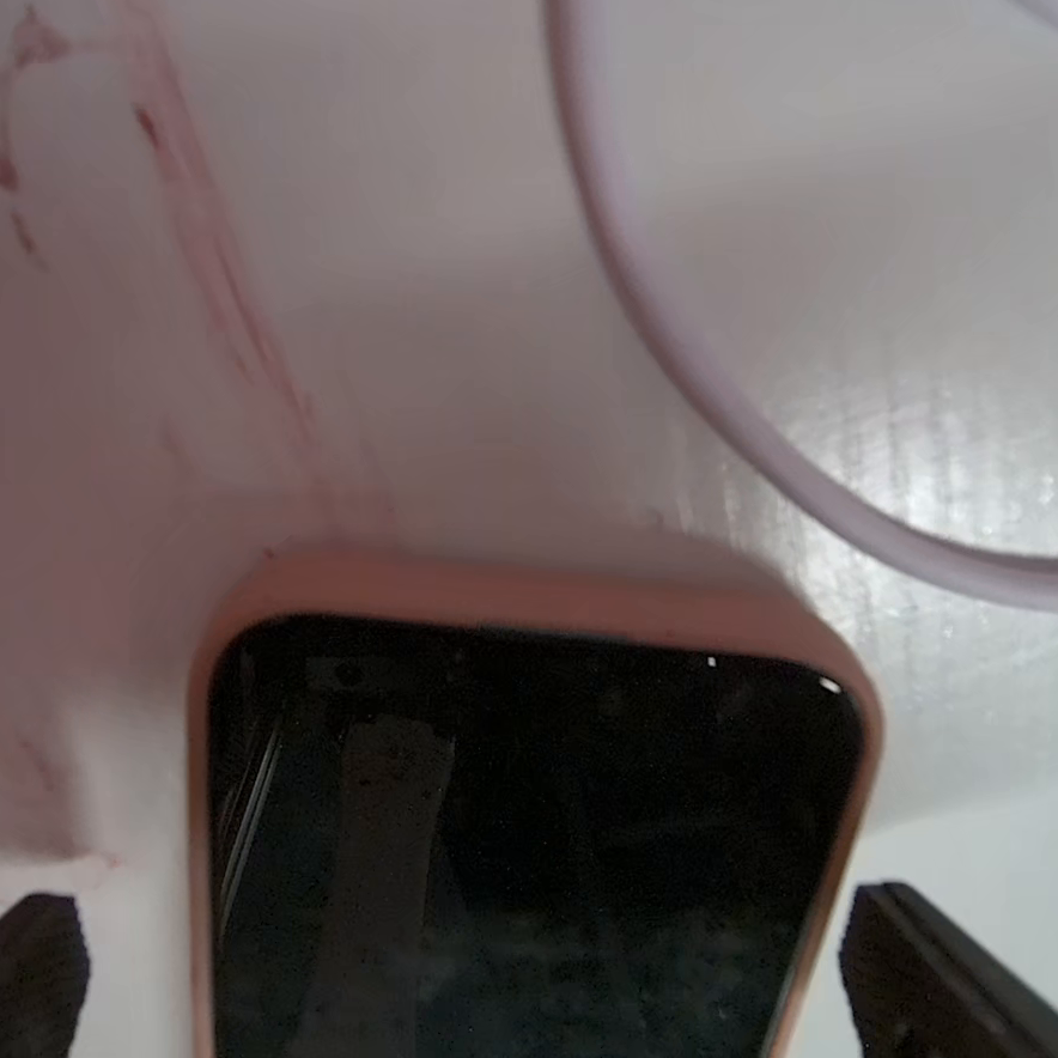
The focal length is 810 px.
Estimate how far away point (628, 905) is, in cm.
9.5
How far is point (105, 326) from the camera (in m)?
0.084
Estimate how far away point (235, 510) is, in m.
0.090
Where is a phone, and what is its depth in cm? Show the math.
Position in the image: (524, 875)
Edges: (188, 868), (847, 868)
Span in pixels = 847 - 188 = 659 px
Real span ≈ 7.7 cm
Depth = focal length · real span / span in pixels = 810 · 7.7 / 659 = 9.5 cm
